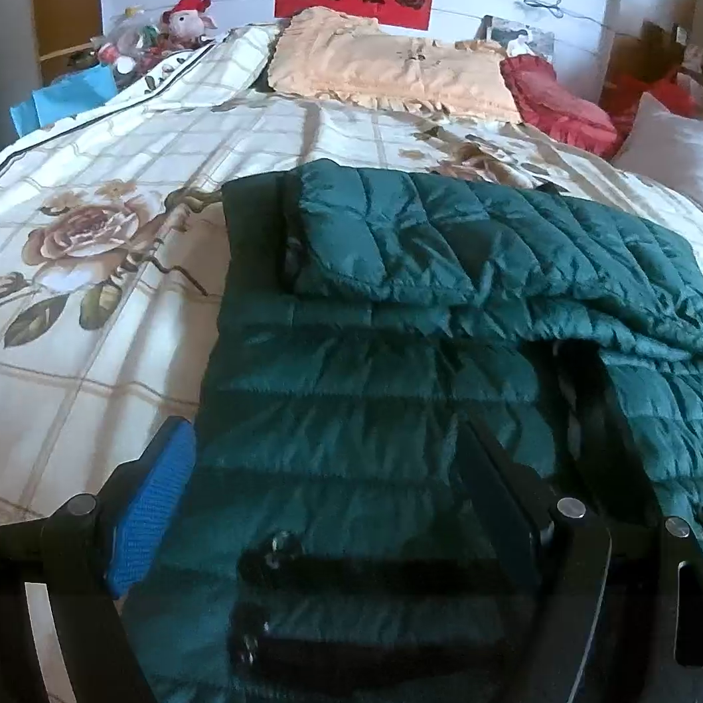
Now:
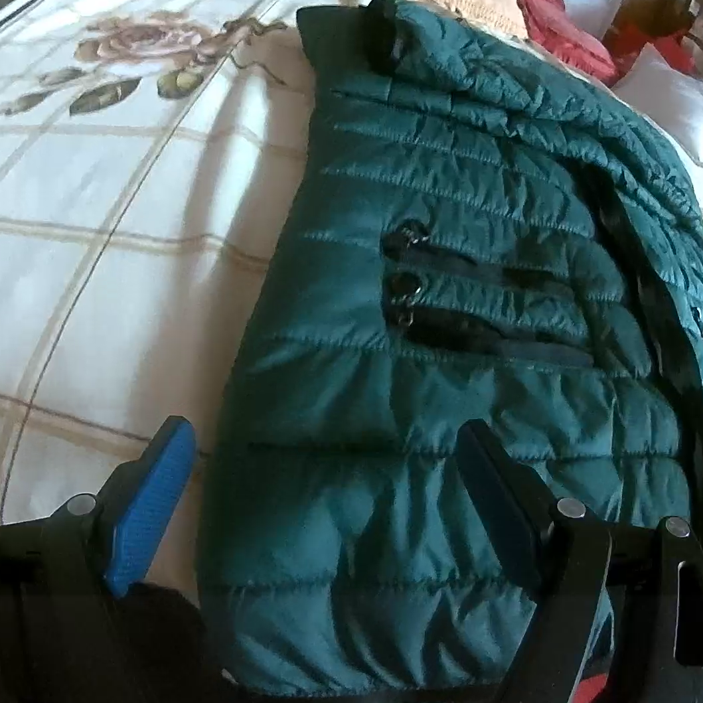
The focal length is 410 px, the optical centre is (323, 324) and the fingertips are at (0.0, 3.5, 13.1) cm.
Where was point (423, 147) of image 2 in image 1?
[323, 400]
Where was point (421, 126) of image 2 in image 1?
[328, 362]
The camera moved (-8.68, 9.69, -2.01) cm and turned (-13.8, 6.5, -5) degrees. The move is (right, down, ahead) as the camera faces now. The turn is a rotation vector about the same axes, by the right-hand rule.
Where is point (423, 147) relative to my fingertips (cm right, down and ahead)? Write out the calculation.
Match in image 1: (323, 400)
Lens distortion: too large to triangulate
Depth ≈ 22.9 cm
Right of the camera ≈ 6.1 cm
Down from the camera ≈ -10.8 cm
Offset = (right, down, depth) − fingertips = (6.1, -10.8, 22.9) − (0.0, 3.5, 13.1) = (6.1, -14.3, 9.8) cm
Between the fingers? no
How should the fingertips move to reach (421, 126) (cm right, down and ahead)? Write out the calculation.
Match in image 1: (328, 362)
Lens distortion: too large to triangulate
Depth ≈ 24.2 cm
Right of the camera ≈ 6.4 cm
Down from the camera ≈ -13.0 cm
Offset = (right, down, depth) − fingertips = (6.4, -13.0, 24.2) − (0.0, 3.5, 13.1) = (6.4, -16.5, 11.1) cm
Between the fingers? no
